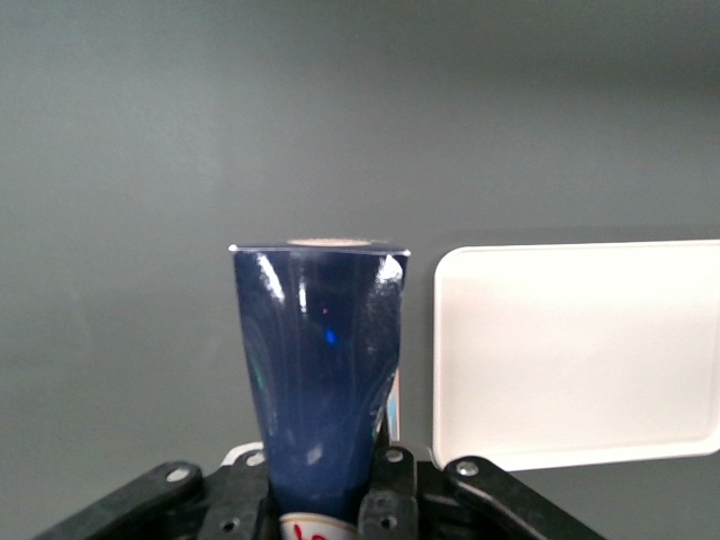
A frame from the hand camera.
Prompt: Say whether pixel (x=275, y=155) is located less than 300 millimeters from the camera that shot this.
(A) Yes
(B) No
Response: B

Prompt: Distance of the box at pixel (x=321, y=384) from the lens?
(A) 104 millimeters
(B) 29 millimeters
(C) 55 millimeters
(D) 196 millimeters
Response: A

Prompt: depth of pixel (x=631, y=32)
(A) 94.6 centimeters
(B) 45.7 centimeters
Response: B

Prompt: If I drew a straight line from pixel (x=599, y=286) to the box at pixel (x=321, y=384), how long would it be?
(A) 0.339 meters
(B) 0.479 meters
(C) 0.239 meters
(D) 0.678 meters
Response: B

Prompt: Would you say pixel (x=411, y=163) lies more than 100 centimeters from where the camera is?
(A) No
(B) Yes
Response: A

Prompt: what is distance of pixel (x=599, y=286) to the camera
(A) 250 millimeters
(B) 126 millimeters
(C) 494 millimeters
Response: C

